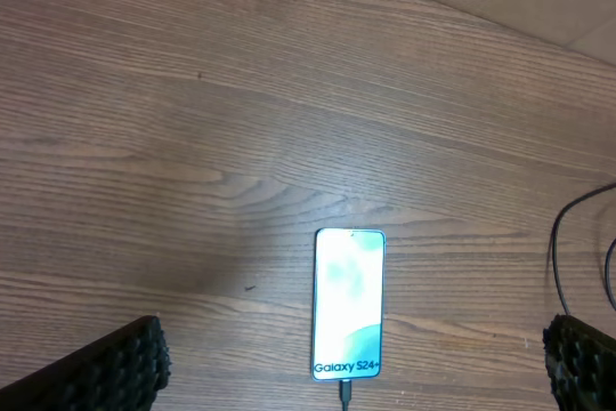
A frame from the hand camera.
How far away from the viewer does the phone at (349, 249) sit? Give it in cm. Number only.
39.2
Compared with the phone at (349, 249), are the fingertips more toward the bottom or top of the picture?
bottom
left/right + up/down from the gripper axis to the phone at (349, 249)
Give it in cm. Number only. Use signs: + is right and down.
[0.6, 14.2]
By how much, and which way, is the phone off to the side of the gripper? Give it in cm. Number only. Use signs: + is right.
0.6
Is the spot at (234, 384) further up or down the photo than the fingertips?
down
